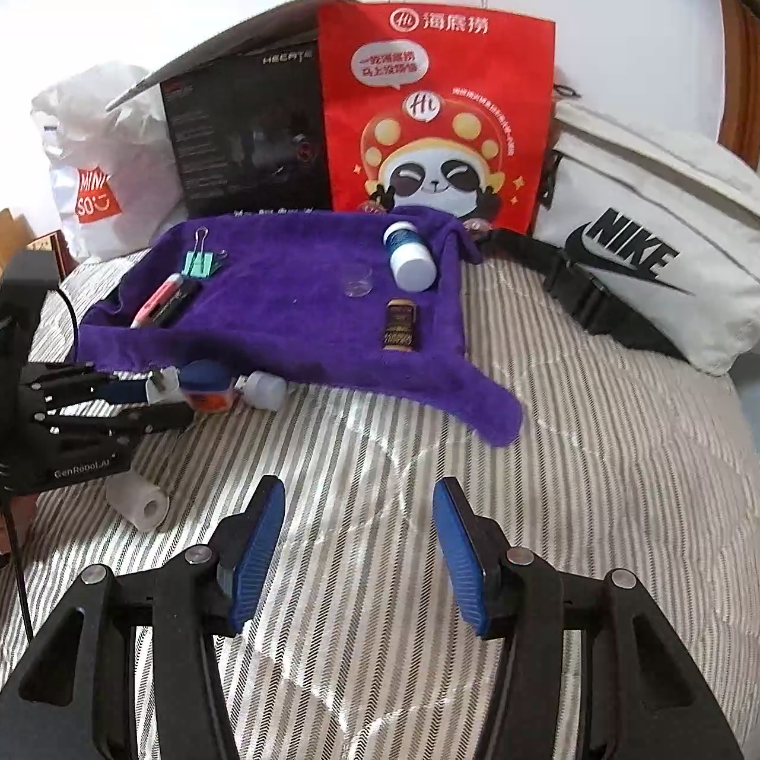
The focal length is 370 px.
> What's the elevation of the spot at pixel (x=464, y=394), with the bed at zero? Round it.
approx. 2cm
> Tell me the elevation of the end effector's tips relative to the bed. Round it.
approx. 7cm
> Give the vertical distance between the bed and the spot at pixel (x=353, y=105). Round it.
approx. 16cm
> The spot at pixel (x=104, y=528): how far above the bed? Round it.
approx. 0cm
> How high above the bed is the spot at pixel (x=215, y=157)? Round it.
approx. 11cm
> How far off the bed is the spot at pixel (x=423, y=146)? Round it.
approx. 11cm
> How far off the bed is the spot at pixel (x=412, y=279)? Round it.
approx. 2cm
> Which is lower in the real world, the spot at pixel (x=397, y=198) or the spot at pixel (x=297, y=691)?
the spot at pixel (x=297, y=691)
